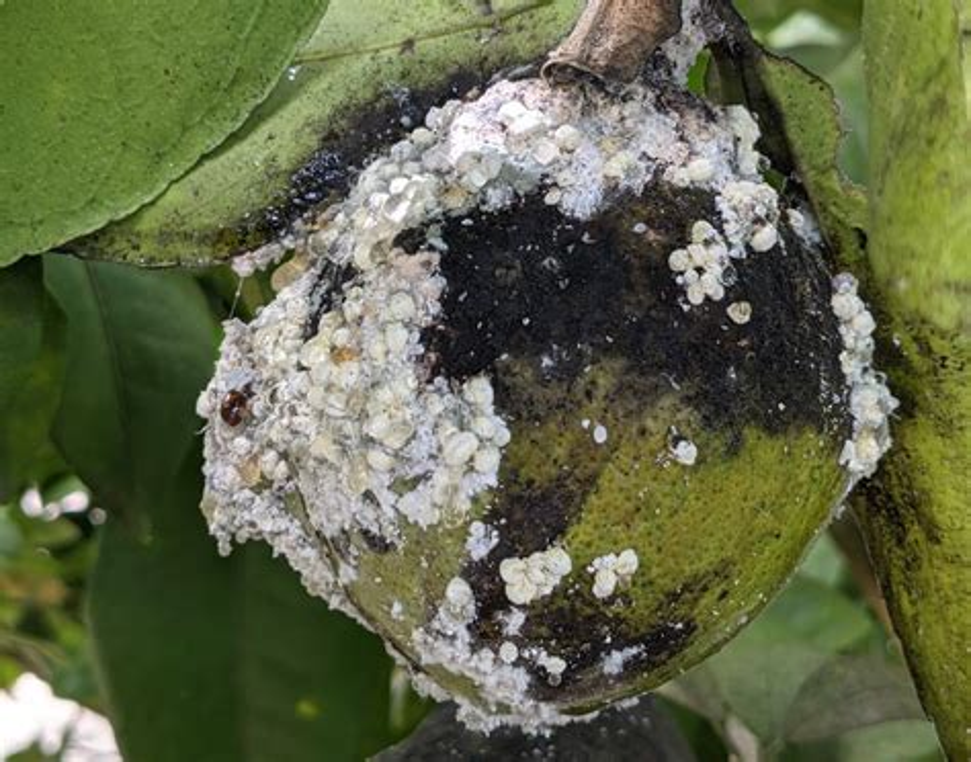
The range from the camera to the bumpy white cluster @ (861, 382) is 0.200 m.
The estimated depth of the green fruit @ (552, 400) from the camera is 0.188 m.
Edge to edge, the green fruit @ (552, 400) spans 0.052 m.
In the real world, the longest dimension of the bumpy white cluster @ (861, 382) is about 0.016 m.
